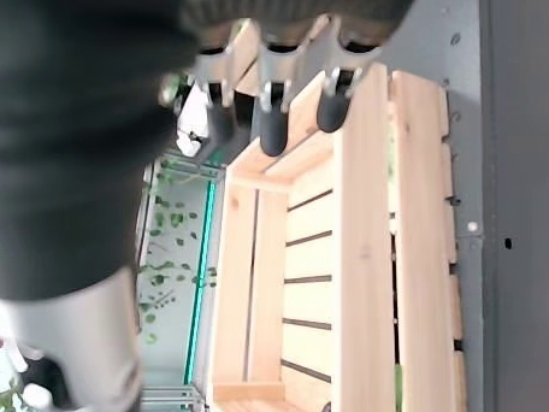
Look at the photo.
<question>Say which is more distant from the camera: pixel 478,48 or pixel 536,372. Tell me briefly.</question>
<answer>I'd go with pixel 478,48.</answer>
<question>Estimate the distance between the camera and pixel 476,362. A rough figure will do. Tell me briefly.</question>
<answer>I'd estimate 329 millimeters.</answer>
<question>how far away is pixel 434,331 from the camera in this shot
A rough figure will do. Tell me briefly.</question>
<answer>Approximately 333 millimeters.</answer>
<question>Could you tell me how far apart pixel 478,48 and pixel 476,362 really are? A rough figure will do. Tell me briefly.</question>
<answer>Just about 286 millimeters.</answer>
<question>Between pixel 135,321 and pixel 499,262, what's the distance? A rough figure will do. Tell me briefly.</question>
<answer>It comes to 348 millimeters.</answer>
<question>What's the spatial distance between pixel 434,331 and pixel 536,372? A rough figure will do. Tell me briefly.</question>
<answer>Close to 95 millimeters.</answer>
<question>Distance to pixel 489,0 exceeds distance to pixel 499,262 by how much? A rough figure will do. Tell me briefly.</question>
<answer>Around 71 millimeters, I think.</answer>
